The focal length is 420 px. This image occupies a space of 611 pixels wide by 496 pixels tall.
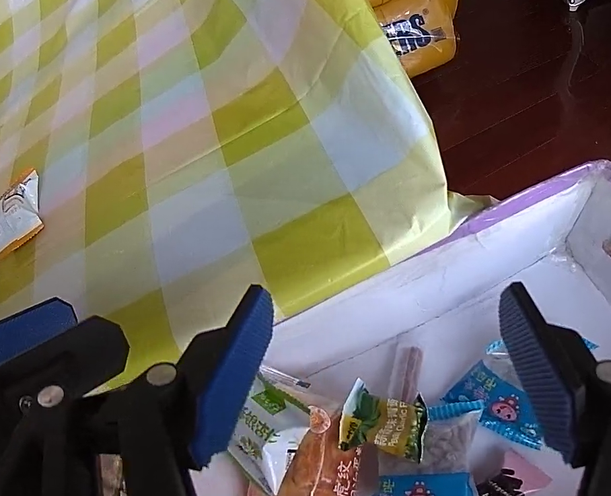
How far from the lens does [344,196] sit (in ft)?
0.680

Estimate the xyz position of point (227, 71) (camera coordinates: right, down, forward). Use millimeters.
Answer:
(-61, -126, 282)

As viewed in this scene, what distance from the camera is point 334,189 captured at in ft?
0.692

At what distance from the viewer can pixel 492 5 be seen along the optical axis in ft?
3.800

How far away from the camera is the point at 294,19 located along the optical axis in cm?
23.1

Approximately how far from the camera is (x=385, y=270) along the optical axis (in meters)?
0.216

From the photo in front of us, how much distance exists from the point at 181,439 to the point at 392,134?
0.572 feet

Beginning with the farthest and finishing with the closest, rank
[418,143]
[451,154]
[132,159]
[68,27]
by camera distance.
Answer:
[451,154] → [68,27] → [132,159] → [418,143]

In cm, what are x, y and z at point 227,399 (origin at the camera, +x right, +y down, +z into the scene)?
(-1.8, 3.3, 8.5)

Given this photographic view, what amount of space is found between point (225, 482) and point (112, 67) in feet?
1.207

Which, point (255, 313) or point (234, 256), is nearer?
point (255, 313)

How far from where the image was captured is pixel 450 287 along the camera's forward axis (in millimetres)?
263

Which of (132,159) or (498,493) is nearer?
(498,493)

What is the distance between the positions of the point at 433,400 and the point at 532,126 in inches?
34.63

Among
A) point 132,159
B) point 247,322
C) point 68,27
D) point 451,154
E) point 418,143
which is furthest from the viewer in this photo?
point 451,154

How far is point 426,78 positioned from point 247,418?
107.1 cm

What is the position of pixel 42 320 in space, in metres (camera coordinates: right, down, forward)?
(-0.114, 0.035, 0.151)

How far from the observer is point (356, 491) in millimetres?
253

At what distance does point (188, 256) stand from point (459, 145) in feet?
2.845

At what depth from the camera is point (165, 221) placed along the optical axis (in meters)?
0.237

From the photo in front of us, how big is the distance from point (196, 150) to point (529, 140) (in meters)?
0.888

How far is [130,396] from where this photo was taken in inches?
2.95

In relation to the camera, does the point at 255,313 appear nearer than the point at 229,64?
Yes
